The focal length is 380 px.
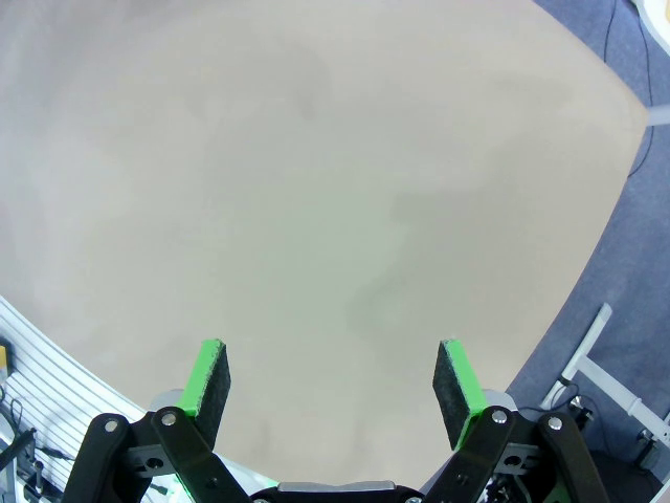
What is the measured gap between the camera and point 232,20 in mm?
309

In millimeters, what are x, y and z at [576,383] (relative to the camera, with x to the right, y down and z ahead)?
(1051, 539, 1357)

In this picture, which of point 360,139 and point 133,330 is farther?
point 133,330

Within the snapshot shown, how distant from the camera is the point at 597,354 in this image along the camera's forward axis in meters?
1.351

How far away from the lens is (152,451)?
0.083 meters

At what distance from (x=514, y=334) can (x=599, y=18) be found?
164.8cm

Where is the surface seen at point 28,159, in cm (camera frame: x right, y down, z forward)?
(-37.0, -12.0, 33.1)

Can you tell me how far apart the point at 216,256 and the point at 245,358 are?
108 mm

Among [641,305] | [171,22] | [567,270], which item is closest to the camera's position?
[171,22]

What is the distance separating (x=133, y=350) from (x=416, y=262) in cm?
31.6

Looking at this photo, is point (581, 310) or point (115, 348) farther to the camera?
point (581, 310)

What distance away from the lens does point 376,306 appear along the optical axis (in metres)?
0.359

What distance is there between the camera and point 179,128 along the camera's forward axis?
327 millimetres

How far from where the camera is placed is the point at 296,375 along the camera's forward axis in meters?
0.371

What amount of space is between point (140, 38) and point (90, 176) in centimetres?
15.8

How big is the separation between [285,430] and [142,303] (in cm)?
20.6

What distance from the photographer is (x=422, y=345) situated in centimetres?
36.7

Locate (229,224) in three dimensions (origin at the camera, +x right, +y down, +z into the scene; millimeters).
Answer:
(-101, -33, 344)

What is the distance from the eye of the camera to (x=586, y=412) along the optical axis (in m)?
1.327

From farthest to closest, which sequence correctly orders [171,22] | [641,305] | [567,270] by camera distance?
[641,305]
[567,270]
[171,22]

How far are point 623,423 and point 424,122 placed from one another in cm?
203.4

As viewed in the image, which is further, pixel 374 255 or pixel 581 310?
pixel 581 310

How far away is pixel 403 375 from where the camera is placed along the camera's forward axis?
1.223 ft
